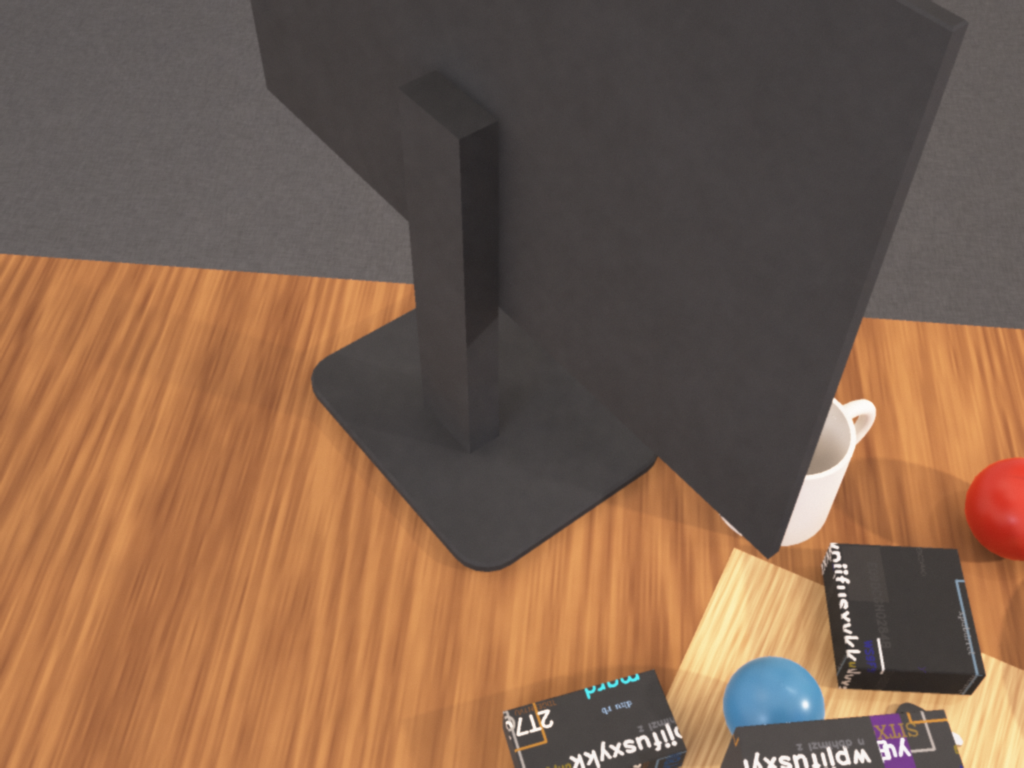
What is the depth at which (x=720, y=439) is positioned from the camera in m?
0.56

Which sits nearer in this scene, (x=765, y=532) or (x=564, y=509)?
(x=765, y=532)

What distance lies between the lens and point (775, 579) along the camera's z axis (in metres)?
0.73

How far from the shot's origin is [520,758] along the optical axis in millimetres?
632

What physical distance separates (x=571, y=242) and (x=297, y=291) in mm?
366

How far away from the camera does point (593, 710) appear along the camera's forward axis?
0.65 metres

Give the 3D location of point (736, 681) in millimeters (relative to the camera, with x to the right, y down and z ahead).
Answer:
(127, 168, 643)

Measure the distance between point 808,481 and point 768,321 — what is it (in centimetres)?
23.4

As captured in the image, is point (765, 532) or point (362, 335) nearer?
point (765, 532)

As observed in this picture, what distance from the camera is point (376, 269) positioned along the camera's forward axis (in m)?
2.04

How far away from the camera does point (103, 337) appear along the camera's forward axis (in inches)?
33.98

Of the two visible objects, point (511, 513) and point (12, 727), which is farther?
point (511, 513)

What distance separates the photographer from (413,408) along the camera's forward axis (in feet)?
2.65

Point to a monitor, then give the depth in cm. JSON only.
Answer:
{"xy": [611, 238], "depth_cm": 55.6}

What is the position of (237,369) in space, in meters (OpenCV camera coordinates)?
(-0.203, -0.011, 0.844)

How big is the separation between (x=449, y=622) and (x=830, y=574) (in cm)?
24.1

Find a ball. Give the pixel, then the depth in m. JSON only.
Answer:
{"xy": [771, 694], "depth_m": 0.625}

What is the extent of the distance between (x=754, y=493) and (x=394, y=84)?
1.027 feet

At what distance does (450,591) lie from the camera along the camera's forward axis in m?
0.73
